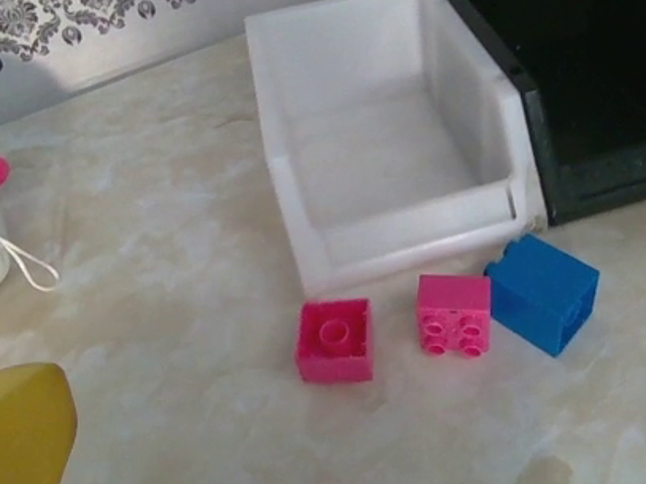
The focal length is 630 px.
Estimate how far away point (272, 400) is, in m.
0.28
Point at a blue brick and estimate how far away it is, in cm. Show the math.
Pixel: (542, 288)
Endpoints: (495, 262), (584, 319)
Apparent span = sqrt((584 - 495)**2 + (319 - 262)**2) = 106 px
Actual span ~ 4.7 cm
Depth = focal length * actual span / apparent span = 630 * 4.7 / 106 = 27.9 cm
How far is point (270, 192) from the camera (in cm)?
38.1
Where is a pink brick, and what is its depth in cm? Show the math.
Pixel: (454, 303)
Endpoints: (418, 315), (489, 315)
Apparent span = 489 - 418 = 71 px
Actual span ~ 3.0 cm
Depth = focal length * actual span / apparent span = 630 * 3.0 / 71 = 26.6 cm
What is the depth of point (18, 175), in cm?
42.3
